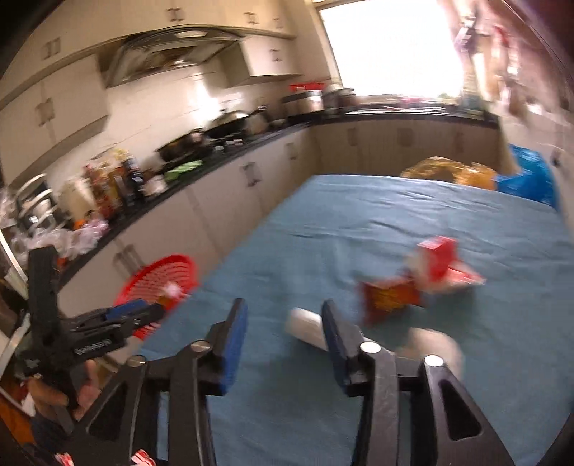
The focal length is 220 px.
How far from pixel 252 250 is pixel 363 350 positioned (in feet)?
1.050

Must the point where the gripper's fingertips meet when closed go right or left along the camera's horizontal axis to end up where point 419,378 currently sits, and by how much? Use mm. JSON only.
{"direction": "right", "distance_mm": 44}

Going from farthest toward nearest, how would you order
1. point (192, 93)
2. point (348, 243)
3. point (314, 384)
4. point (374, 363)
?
1. point (192, 93)
2. point (348, 243)
3. point (314, 384)
4. point (374, 363)

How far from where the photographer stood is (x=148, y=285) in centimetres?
43.2

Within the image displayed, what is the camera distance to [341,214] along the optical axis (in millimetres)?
400

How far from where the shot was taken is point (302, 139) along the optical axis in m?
1.493

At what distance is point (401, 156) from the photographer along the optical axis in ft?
4.179

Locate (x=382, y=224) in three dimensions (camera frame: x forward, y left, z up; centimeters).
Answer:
(34.1, -16.6, 3.7)

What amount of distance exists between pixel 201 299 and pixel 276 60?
6.663 feet

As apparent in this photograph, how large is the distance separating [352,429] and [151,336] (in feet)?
0.942

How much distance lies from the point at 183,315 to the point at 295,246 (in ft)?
0.672

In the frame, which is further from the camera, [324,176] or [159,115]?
[159,115]

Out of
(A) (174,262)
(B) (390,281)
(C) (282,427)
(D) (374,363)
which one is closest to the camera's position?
(D) (374,363)

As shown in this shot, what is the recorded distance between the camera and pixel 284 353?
8.25 inches

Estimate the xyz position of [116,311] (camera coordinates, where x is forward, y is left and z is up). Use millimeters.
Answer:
(205, 205, -79)

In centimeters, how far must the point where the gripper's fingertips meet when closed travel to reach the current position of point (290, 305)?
13.7

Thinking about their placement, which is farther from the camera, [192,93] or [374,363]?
[192,93]

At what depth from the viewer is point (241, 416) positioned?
160mm

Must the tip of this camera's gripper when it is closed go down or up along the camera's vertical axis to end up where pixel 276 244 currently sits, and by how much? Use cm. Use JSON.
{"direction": "up", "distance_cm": 4.1}

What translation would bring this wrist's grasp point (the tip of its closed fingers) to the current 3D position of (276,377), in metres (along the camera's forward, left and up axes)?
(0.060, 0.007, -0.092)

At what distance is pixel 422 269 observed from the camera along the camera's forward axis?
0.687 ft

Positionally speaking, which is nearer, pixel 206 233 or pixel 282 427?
pixel 282 427

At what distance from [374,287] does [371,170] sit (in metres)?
1.529

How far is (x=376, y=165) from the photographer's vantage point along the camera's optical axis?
143.9cm

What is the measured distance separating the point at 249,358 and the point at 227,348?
0.535ft

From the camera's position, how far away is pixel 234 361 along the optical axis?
0.077m

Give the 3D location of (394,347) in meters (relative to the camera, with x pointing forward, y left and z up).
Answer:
(0.179, -0.109, -0.099)
